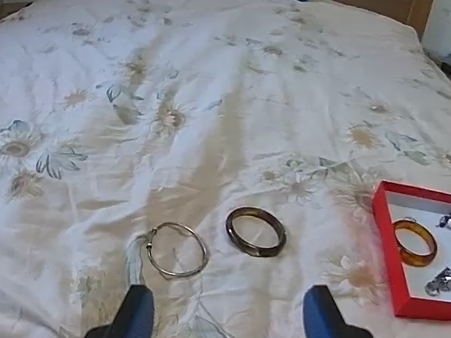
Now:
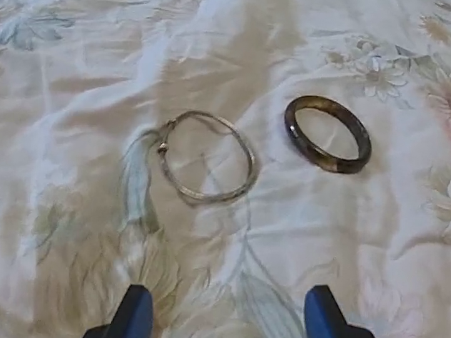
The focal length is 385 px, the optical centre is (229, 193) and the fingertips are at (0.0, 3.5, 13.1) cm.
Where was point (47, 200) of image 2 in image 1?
[84, 274]
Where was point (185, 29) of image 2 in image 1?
[162, 163]
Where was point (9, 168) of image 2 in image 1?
[57, 256]
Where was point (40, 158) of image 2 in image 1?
[76, 250]
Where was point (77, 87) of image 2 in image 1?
[94, 206]
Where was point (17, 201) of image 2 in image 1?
[65, 275]
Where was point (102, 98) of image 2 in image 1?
[111, 215]
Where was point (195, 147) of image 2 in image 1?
[169, 245]
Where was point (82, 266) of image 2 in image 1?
[105, 311]
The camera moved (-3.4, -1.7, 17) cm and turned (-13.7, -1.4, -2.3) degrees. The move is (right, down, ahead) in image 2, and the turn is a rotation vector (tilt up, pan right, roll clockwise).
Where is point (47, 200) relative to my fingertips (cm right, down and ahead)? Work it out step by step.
Same point in image 1: (84, 274)
Lens distortion: noticeable, but triangulation still works here
Corrected for the turn = (84, 274) rotated by (13.7, 1.4, 2.3) degrees = (96, 175)
Disparity in x = 96 − 47 = 49 px
Pixels from centre = 96 − 229 = -133 px
Depth = (focal length × move right − pixels from centre × move ahead) ÷ disparity = (385 × (-3.4) − (-133) × 17) ÷ 49 = (-1309 − (-2261)) ÷ 49 = 952 ÷ 49 = 19.4 cm
Right of the camera ≈ -10.0 cm
Down from the camera ≈ 0.4 cm
Offset = (right, down, depth) − fingertips = (-10.0, 0.4, 19.4) − (0.0, 3.5, 13.1) = (-10.0, -3.1, 6.3) cm
Would the fingertips close on that exact spot? no
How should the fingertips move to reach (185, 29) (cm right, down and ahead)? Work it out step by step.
Same point in image 1: (162, 163)
Lens distortion: too large to triangulate
Depth ≈ 32.4 cm
Right of the camera ≈ -4.0 cm
Down from the camera ≈ -14.9 cm
Offset = (right, down, depth) − fingertips = (-4.0, -14.9, 32.4) − (0.0, 3.5, 13.1) = (-4.0, -18.4, 19.3) cm
Would the fingertips close on that exact spot? no
